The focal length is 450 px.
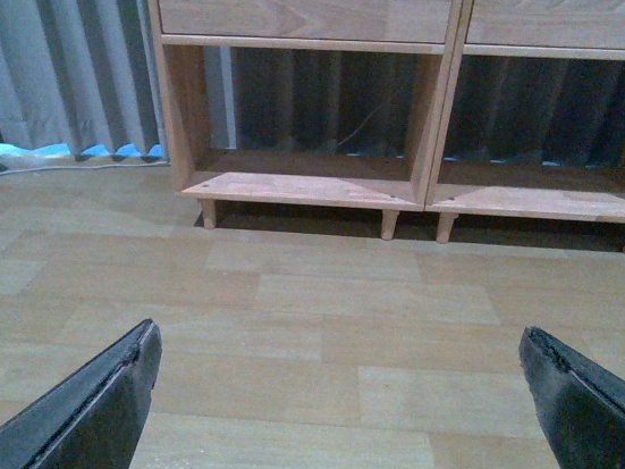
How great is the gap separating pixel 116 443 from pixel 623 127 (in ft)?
4.920

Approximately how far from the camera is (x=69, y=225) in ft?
3.812

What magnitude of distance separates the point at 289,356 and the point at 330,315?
13.7 centimetres

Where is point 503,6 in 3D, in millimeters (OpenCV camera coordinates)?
(348, -416, 839)

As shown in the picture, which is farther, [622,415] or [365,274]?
[365,274]

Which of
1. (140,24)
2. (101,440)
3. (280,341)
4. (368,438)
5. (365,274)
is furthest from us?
(140,24)

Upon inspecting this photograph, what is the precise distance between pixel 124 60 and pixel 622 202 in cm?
138.4

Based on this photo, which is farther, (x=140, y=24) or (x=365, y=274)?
(x=140, y=24)

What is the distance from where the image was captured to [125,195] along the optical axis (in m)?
1.312

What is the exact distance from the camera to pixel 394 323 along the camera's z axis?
0.894 m

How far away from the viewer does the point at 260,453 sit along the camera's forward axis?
2.103 feet

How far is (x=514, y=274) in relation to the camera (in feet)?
3.469

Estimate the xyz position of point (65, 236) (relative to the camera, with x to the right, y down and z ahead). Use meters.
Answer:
(-0.624, 0.006, 1.119)

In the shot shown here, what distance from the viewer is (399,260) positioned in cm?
108.1

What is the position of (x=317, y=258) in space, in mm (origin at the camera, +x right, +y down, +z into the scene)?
(10, 57, 1074)

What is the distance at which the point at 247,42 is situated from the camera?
2.900 ft

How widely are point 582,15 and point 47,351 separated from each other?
114.3cm

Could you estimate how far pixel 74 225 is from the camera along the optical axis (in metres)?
1.163

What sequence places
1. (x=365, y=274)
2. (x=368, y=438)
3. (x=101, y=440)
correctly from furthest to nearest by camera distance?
1. (x=365, y=274)
2. (x=368, y=438)
3. (x=101, y=440)

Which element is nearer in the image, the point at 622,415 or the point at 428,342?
the point at 622,415

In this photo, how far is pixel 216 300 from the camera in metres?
0.932

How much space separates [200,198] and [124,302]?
1.069ft

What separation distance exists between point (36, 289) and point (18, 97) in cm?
75.6
